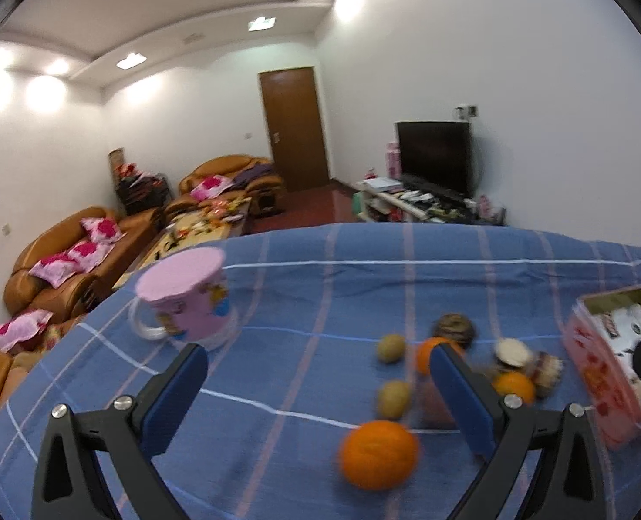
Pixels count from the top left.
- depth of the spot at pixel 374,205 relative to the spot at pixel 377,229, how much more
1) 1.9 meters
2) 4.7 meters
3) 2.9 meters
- 1
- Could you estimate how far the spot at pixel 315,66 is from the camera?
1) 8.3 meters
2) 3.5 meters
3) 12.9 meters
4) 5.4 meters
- 2
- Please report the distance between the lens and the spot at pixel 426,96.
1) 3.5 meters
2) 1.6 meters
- 2
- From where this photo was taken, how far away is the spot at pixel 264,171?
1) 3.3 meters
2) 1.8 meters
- 1
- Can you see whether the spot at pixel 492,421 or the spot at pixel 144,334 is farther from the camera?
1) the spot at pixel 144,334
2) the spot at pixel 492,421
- 1
